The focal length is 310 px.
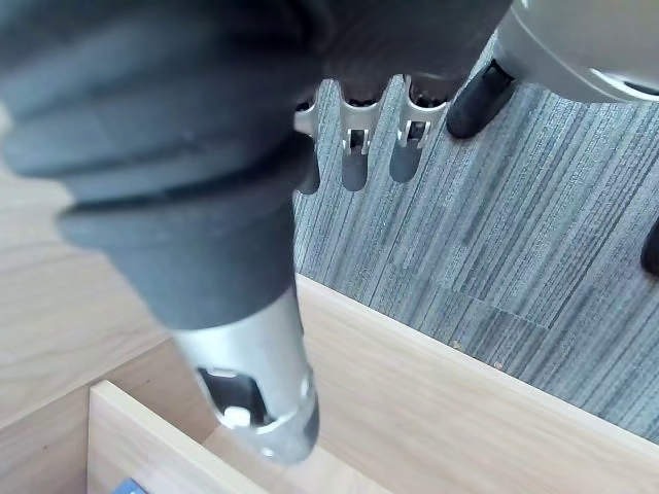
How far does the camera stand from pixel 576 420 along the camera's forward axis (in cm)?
52.0

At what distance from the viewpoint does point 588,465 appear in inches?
20.10

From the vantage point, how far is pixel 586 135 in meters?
0.468

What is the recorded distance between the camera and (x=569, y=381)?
1.803 ft

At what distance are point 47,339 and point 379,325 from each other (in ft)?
1.625

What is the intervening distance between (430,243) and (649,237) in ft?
1.042

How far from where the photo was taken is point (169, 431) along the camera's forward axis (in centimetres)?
30.7

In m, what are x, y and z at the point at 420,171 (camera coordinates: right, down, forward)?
(0.184, -0.160, 0.567)

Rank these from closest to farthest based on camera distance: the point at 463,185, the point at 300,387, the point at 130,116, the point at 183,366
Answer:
the point at 130,116 → the point at 300,387 → the point at 183,366 → the point at 463,185

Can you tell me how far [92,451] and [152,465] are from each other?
9.5 centimetres

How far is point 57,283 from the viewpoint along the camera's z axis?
272 mm

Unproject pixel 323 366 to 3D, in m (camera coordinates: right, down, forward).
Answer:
(0.009, 0.232, 0.668)

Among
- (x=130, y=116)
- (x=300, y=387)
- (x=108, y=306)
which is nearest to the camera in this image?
(x=130, y=116)

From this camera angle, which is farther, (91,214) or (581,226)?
(581,226)

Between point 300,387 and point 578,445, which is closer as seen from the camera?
point 300,387

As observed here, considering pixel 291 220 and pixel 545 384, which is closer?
pixel 291 220

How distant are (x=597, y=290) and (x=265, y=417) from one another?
25.30 inches

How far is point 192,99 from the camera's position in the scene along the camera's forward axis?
4.2cm

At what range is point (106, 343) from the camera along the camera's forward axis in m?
0.328

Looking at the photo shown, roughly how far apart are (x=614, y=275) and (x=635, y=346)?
127mm

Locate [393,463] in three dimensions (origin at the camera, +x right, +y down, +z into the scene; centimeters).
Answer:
(15.5, 42.7, 64.8)

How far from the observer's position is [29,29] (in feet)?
0.118

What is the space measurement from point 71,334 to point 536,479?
74.0 cm
